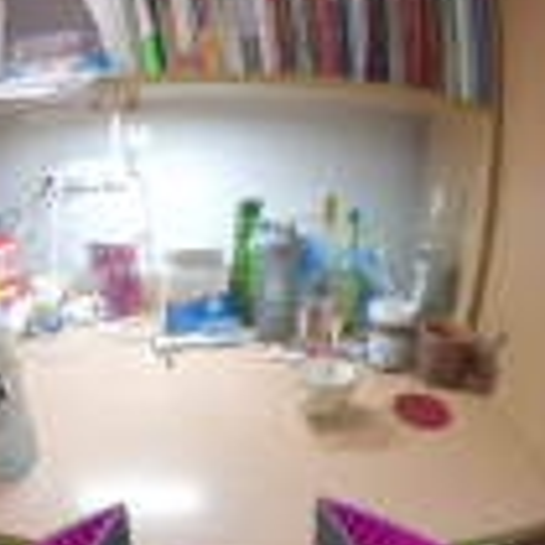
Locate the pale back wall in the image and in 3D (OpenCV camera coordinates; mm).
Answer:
(189, 179), at (-186, -218, 1017)

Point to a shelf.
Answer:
(215, 90)

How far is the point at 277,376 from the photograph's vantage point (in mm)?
736

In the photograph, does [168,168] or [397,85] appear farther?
[168,168]

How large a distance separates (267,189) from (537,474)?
0.805 meters

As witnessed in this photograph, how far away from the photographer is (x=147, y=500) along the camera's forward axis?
1.432ft

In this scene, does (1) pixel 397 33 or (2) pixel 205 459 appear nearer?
(2) pixel 205 459

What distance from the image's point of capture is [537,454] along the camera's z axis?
0.549 m

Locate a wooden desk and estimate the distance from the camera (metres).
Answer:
(189, 469), 0.495 metres

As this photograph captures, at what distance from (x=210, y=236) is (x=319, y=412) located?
0.570 metres

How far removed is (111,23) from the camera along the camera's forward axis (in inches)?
24.56

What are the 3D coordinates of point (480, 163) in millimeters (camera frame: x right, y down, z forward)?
(370, -201, 730)

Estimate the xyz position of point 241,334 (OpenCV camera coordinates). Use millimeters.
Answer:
(-58, 116, 847)

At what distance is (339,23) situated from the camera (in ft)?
2.140

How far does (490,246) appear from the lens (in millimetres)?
737

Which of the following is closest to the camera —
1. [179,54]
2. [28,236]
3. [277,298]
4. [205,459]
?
[205,459]

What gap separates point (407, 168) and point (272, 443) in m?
0.763

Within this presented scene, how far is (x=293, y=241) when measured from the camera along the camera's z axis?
31.17 inches

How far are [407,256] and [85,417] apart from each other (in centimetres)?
85.0

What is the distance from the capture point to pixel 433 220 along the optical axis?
809 mm
